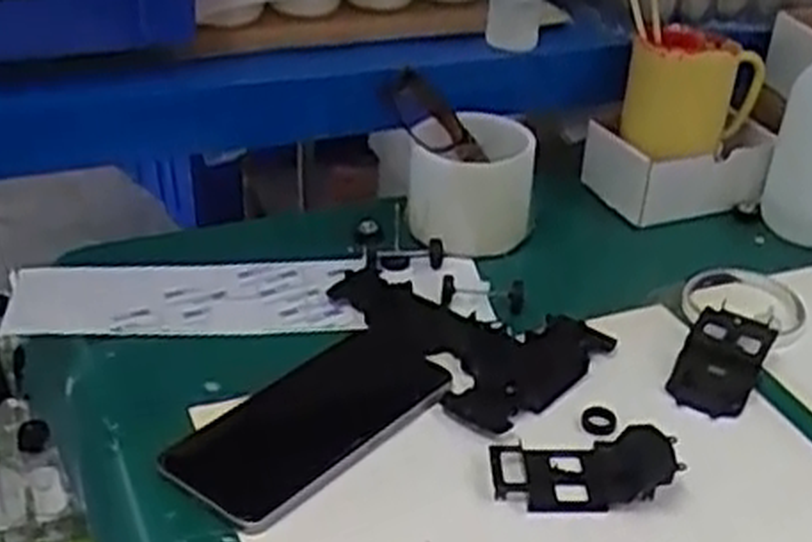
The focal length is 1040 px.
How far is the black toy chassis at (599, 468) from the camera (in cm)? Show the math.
Opposite edges: (493, 493), (685, 465)
True size parallel to the image plane ≈ 10.1 cm
Apparent size = sqrt((685 - 493)^2 + (493 - 465)^2) = 194 px
Distance = focal length * true size / apparent size = 1040 * 10.1 / 194 = 54.1 cm
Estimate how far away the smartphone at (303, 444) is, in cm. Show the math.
Opposite edges: (199, 500), (426, 356)
True size parallel to the image plane ≈ 14.7 cm
Apparent size = sqrt((426 - 199)^2 + (500 - 356)^2) = 269 px
Distance = focal length * true size / apparent size = 1040 * 14.7 / 269 = 56.8 cm
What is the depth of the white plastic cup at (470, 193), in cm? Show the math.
Opposite edges: (470, 111), (470, 257)
True size parallel to the image plane ≈ 10.2 cm
Apparent size = 257 - 111 = 146 px
Distance = focal length * true size / apparent size = 1040 * 10.2 / 146 = 72.7 cm
